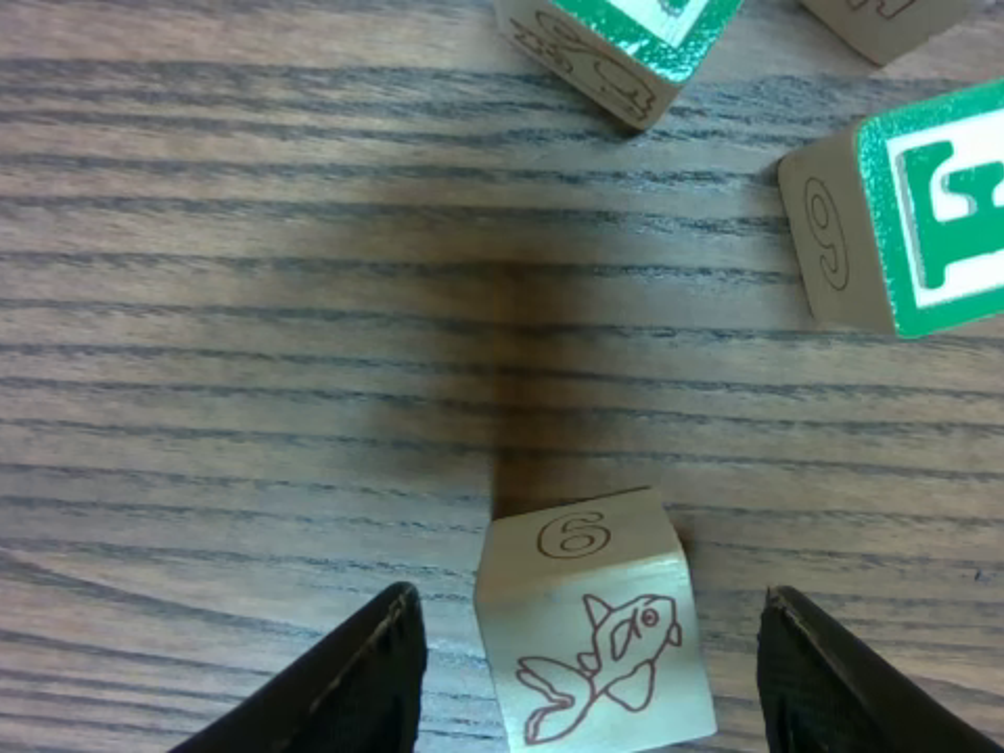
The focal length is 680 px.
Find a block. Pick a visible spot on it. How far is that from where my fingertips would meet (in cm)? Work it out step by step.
Where the fingertips would meet: pixel (586, 623), depth ≈ 9.5 cm
Block: pixel (940, 197), depth ≈ 8.7 cm
Ahead = object depth - fingertip depth = 8.7 - 9.5 = -0.8 cm
Right of the fingertips ≈ 4.6 cm
Down from the fingertips ≈ -5.8 cm
Straight-line distance = sqrt(ahead^2 + right^2 + down^2) = sqrt((-0.8)^2 + 4.6^2 + (-5.8)^2) = 7.4 cm
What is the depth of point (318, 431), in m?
0.118
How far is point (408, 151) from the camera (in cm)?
11.2
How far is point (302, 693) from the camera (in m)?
0.063
